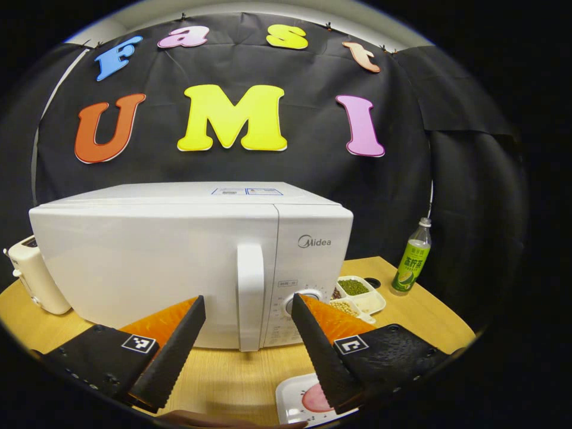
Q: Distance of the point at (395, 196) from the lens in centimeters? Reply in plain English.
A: Maybe 65.9 centimetres.
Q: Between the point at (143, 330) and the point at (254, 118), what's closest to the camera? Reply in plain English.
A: Should be the point at (143, 330).
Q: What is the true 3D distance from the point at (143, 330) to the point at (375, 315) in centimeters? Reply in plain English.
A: Somewhere around 38.8 centimetres.
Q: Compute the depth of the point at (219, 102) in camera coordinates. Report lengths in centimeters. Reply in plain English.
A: About 47.1 centimetres from the camera.
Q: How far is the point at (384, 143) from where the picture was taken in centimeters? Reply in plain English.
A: It's roughly 60.8 centimetres from the lens.
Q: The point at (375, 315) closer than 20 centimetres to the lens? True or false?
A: false
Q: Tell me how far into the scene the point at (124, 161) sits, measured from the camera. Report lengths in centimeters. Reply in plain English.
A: Estimated at 41.3 centimetres.
